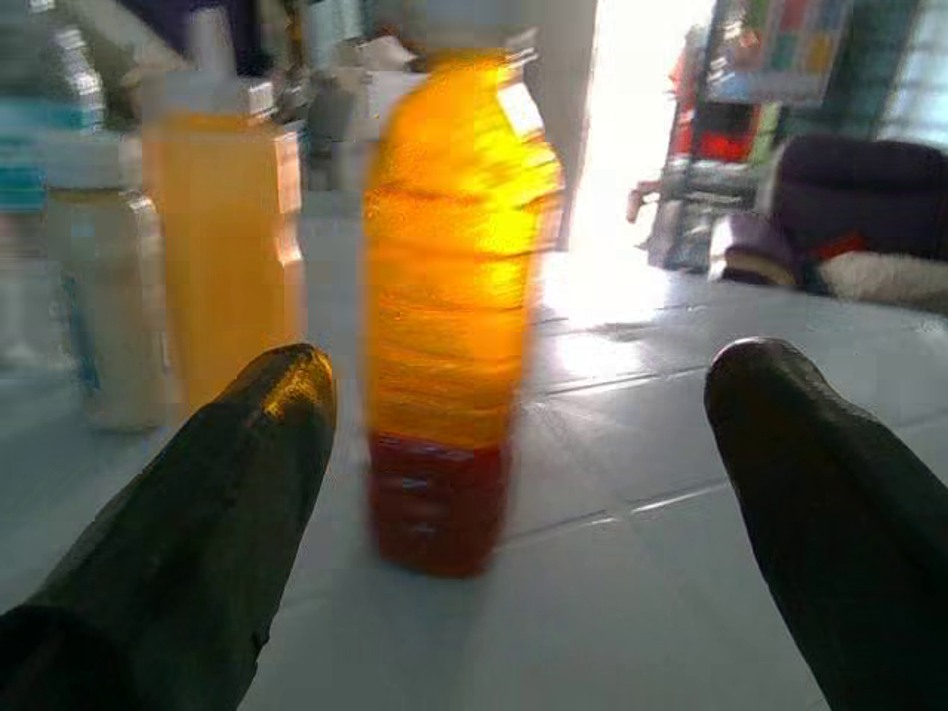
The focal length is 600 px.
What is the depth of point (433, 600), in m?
0.22
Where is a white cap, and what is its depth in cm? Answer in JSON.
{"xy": [77, 159], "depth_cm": 24.3}
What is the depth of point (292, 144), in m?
0.23
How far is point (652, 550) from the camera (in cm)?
24.5
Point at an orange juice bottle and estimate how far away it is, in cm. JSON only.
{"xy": [462, 193], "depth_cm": 17.2}
